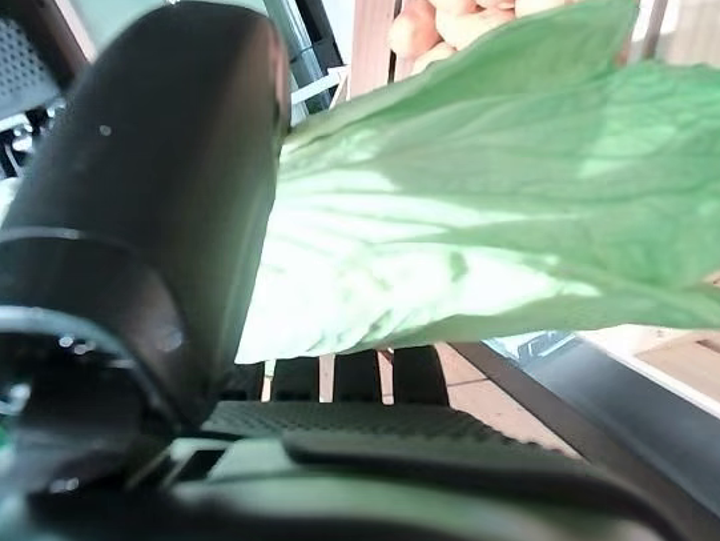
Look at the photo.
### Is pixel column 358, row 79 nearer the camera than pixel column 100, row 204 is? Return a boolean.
False

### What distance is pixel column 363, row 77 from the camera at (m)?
0.596

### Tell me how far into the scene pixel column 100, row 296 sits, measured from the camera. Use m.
0.046

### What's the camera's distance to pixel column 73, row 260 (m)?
0.047

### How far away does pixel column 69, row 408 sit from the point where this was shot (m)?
0.048

